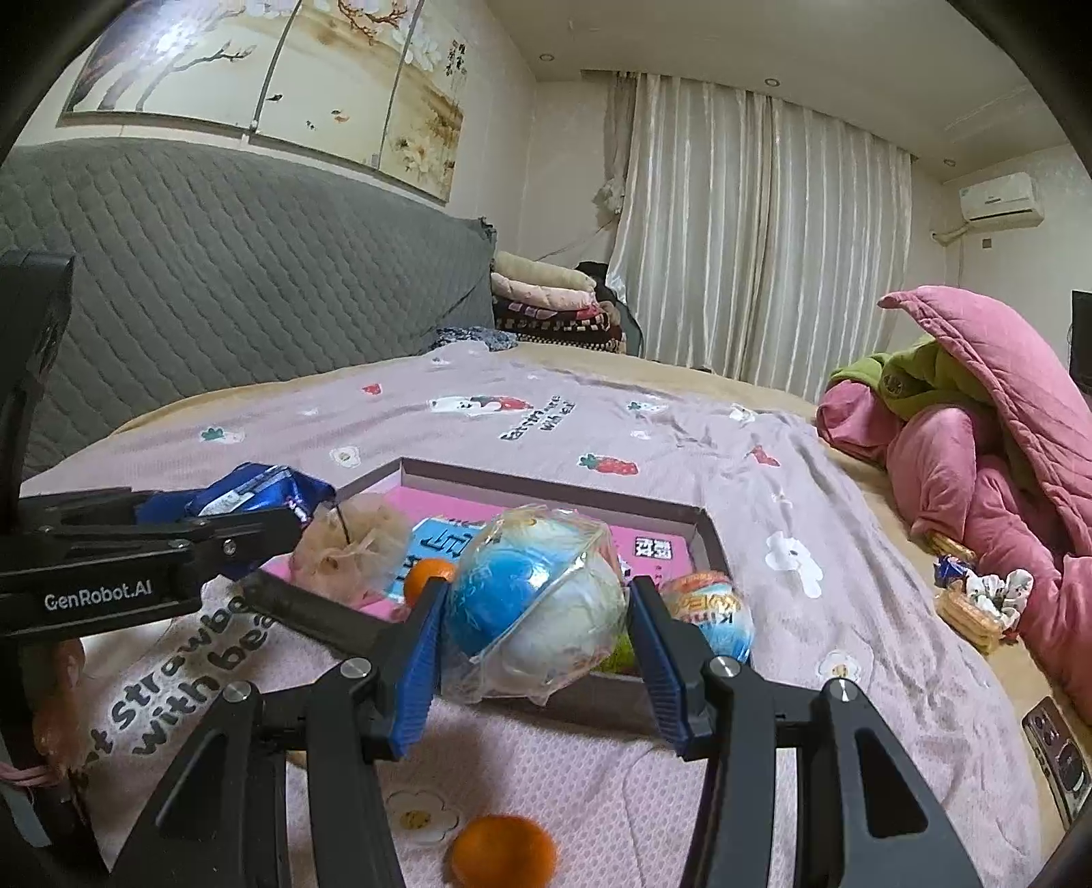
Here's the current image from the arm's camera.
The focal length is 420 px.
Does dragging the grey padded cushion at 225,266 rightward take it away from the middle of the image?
no

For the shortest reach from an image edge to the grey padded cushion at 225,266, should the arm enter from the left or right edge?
left

